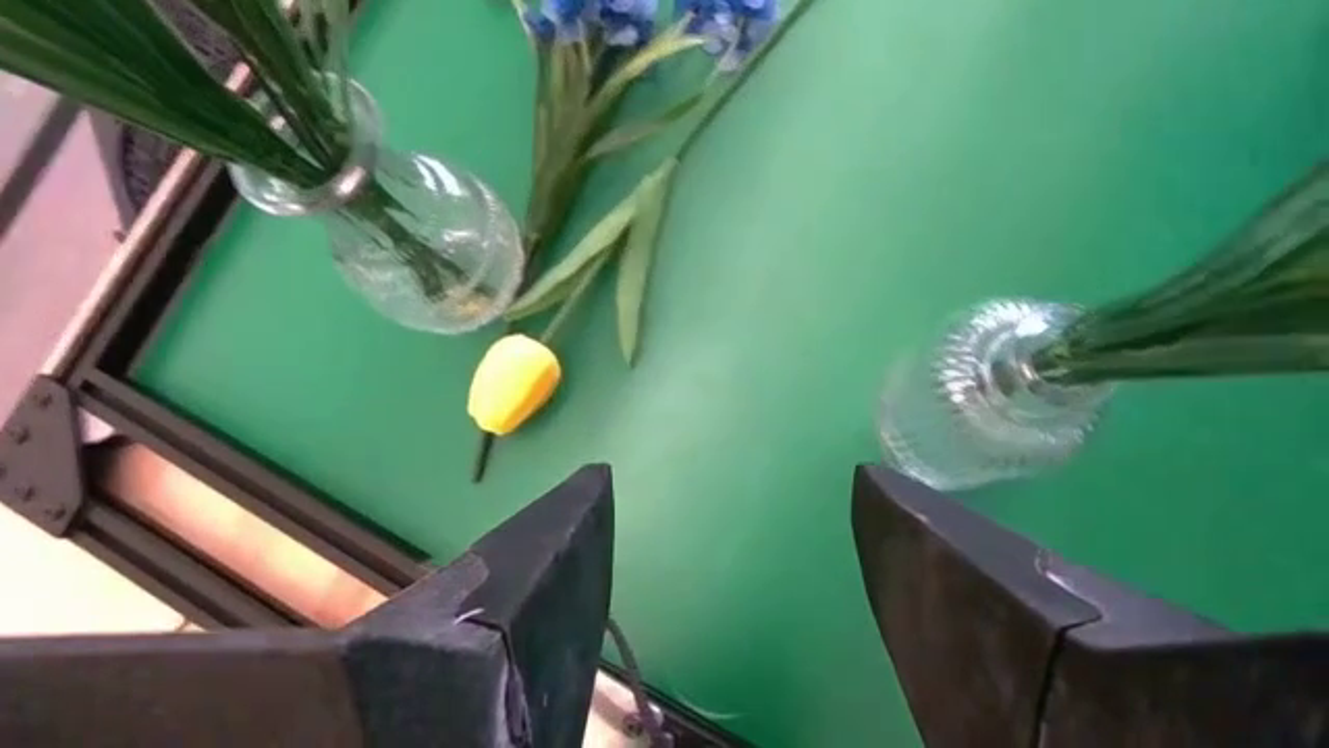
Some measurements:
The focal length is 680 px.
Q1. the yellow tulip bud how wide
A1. The yellow tulip bud: about 4 cm.

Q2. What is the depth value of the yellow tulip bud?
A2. 30 cm or so.

